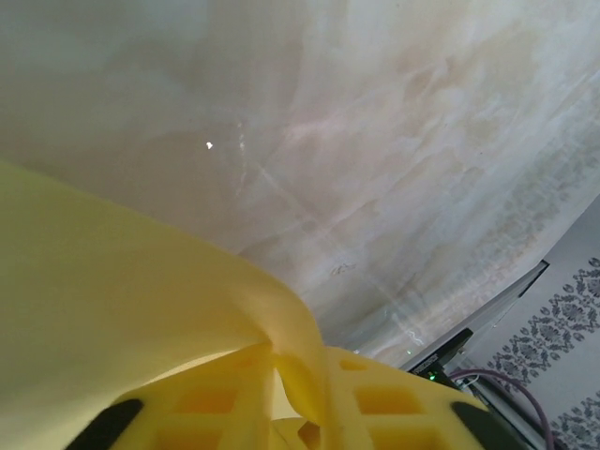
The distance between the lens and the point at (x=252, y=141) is 7.2 centimetres.
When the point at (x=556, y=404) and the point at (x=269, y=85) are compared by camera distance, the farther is the point at (x=556, y=404).
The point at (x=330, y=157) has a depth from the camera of 8.9 centimetres.
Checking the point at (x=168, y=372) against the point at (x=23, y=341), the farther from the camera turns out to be the point at (x=168, y=372).
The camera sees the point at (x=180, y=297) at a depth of 8.4 centimetres.
